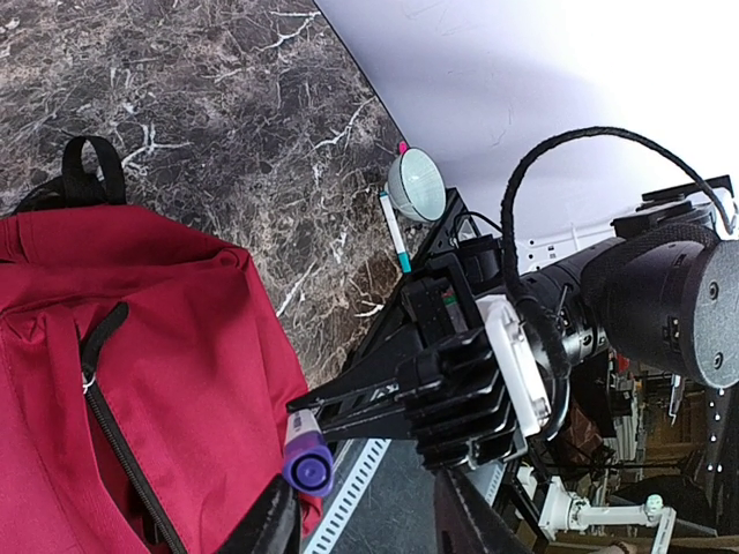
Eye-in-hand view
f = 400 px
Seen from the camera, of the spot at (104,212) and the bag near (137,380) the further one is the spot at (104,212).
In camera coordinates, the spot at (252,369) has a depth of 29 centimetres.
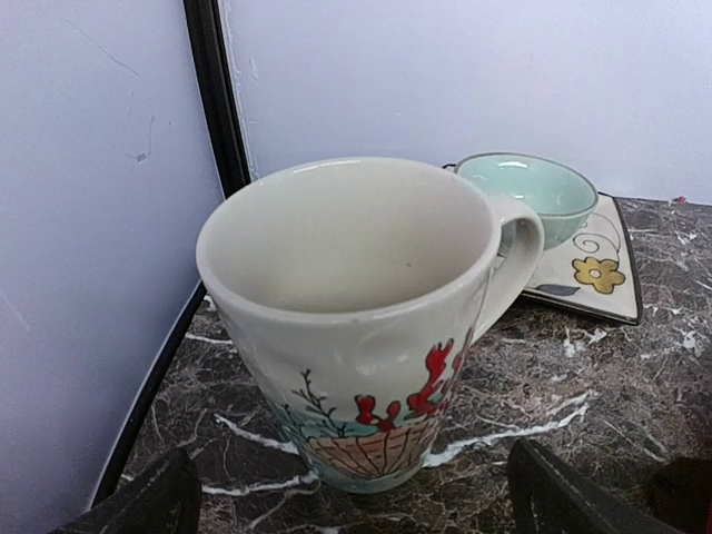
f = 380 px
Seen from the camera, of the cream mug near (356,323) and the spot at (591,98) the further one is the spot at (591,98).
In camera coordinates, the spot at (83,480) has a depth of 19 centimetres.
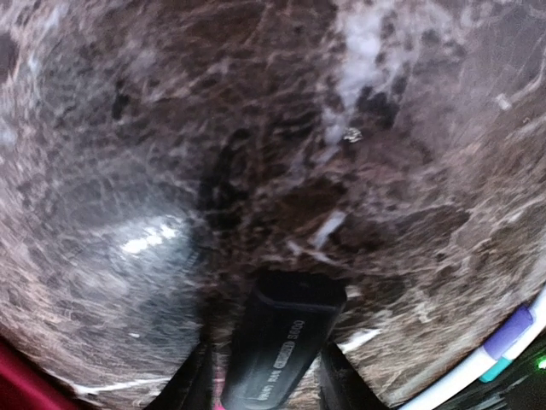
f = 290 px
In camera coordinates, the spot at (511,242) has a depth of 7 centimetres.
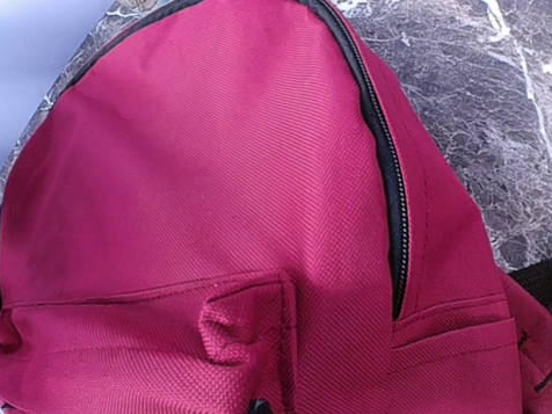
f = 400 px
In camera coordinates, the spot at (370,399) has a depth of 10 centimetres.
